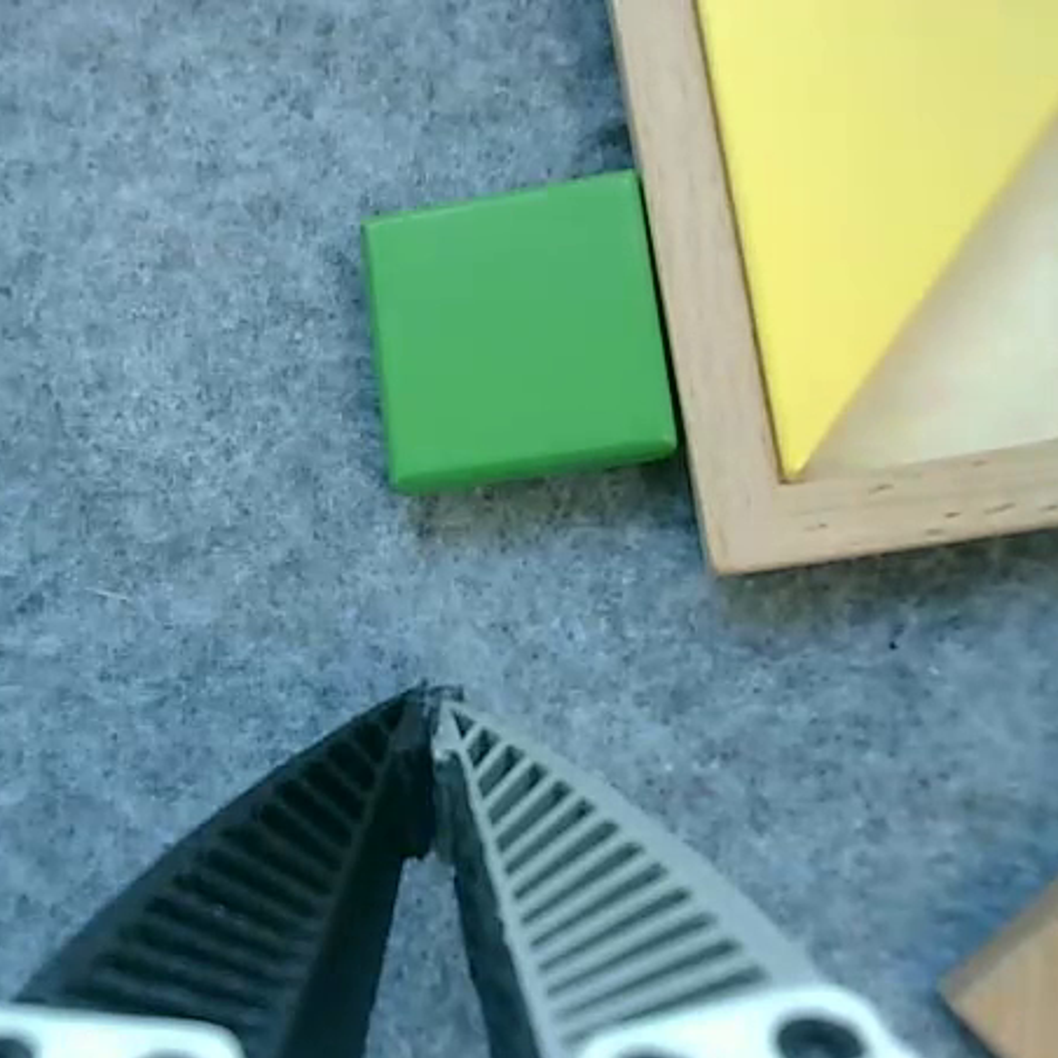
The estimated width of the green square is 3.4 cm.
